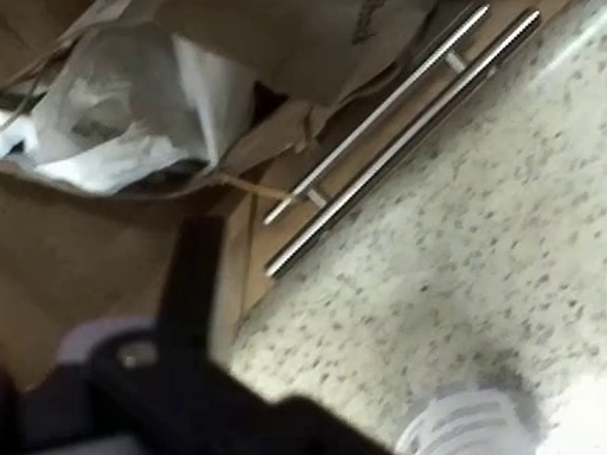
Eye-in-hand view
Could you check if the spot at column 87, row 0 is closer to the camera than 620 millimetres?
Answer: Nope.
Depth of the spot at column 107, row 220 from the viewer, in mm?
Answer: Close to 1342 millimetres.
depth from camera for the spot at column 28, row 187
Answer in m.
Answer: Approximately 1.328 metres.
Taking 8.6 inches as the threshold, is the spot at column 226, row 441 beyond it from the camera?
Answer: Nope.
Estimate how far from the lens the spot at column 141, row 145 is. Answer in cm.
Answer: Roughly 83.0 centimetres from the viewpoint.
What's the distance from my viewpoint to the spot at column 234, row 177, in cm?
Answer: Looks like 76.5 centimetres.
